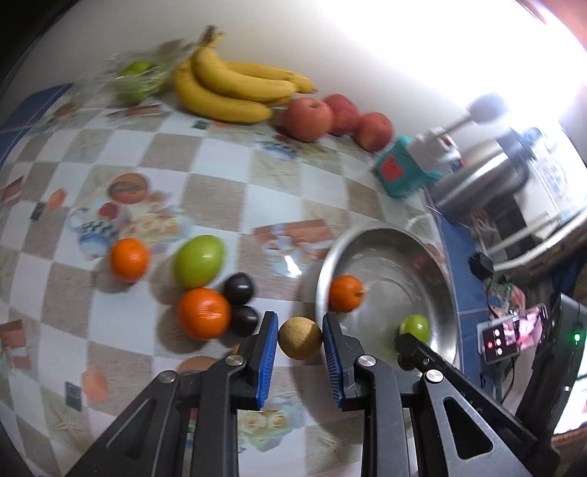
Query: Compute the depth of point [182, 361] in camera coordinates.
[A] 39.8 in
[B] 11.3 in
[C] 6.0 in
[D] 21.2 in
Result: C
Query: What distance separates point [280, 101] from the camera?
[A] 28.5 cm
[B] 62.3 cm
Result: A
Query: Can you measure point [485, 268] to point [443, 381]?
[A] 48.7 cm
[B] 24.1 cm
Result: A
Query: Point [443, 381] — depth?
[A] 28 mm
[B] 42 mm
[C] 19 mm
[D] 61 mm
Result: D
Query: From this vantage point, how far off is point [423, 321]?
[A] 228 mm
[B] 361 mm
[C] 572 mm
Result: A
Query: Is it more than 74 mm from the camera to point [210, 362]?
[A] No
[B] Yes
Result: B
